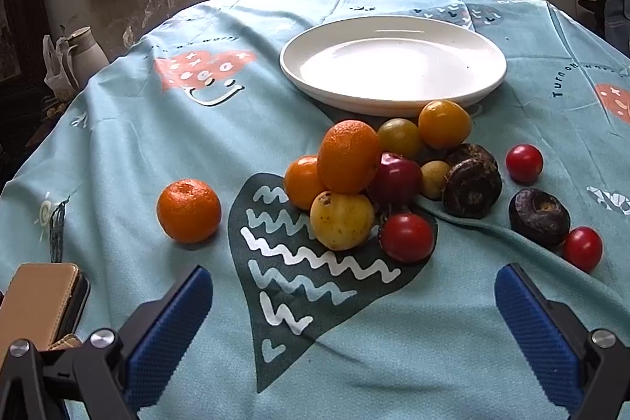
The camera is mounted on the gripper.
[request] which is narrower irl: the red tomato @ (523, 161) or the big mandarin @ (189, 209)?
A) the big mandarin B) the red tomato
[reply] B
[request] In comparison with the red tomato @ (523, 161), is the light blue cloth @ (414, 410) positioned left or right in the photo?
A) right B) left
[reply] B
[request] The red tomato @ (523, 161) is where the red fruit @ (404, 237) has to end up. Which way does it move, left or right?
A) right B) left
[reply] A
[request] To be horizontally centred in the wrist-camera photo, does the big mandarin need to move right or left?
A) left B) right
[reply] B
[request] Would you say the light blue cloth @ (414, 410) is farther from the viewer than the red fruit @ (404, 237), or closer to the viewer?
A) closer B) farther
[reply] A
[request] Is the red fruit @ (404, 237) closer to the camera or farther from it than the white plate @ (373, 64)?
A) farther B) closer
[reply] B
